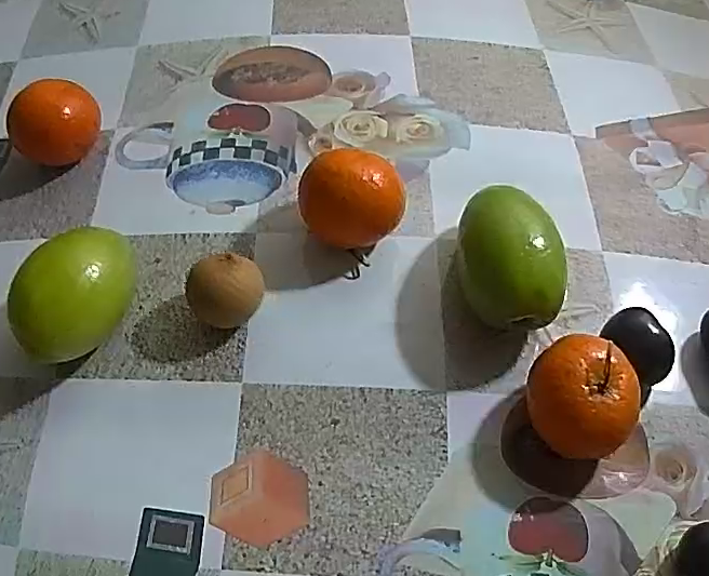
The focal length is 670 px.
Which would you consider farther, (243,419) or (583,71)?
(583,71)

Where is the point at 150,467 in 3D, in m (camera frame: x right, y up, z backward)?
(-0.062, -0.055, -0.192)

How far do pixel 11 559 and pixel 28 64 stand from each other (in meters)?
0.250

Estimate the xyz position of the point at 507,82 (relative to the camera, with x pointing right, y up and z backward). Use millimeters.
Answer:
(73, 96, -294)

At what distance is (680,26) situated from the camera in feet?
1.098

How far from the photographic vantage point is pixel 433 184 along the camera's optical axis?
25.8 centimetres

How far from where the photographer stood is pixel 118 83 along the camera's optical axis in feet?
0.959

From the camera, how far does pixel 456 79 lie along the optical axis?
29.4 cm

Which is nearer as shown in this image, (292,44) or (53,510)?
(53,510)

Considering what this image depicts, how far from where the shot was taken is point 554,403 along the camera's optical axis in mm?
185

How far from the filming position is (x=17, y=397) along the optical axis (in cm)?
20.4

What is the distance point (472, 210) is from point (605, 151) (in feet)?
0.321

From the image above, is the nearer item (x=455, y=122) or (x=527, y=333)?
(x=527, y=333)

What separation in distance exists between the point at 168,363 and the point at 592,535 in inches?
5.83

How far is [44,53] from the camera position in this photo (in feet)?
1.007

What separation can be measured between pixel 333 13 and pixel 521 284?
0.189 metres

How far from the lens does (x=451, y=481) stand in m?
0.194

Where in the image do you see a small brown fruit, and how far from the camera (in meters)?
(223,291), 0.205 meters
